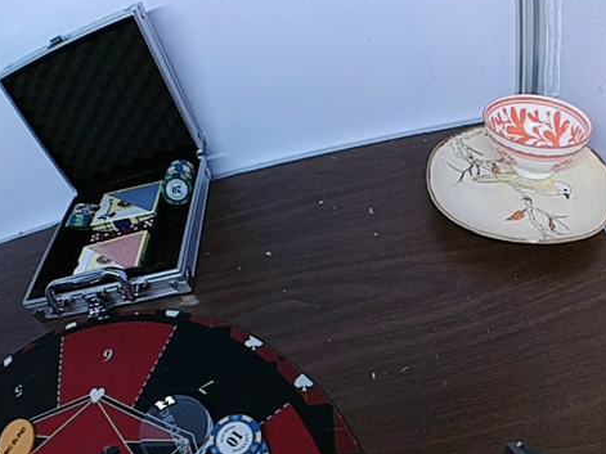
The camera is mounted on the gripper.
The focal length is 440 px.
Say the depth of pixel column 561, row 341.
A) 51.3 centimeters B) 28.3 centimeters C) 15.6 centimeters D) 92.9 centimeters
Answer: B)
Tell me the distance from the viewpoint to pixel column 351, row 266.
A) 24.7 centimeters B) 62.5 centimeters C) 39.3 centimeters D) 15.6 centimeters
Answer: C)
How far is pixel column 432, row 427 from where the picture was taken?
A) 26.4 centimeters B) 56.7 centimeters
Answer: A)
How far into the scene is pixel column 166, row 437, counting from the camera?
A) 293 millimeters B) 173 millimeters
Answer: A)
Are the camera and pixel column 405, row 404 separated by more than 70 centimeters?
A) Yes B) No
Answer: B)
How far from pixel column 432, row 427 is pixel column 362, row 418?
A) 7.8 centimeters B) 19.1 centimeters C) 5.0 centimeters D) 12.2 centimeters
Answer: C)
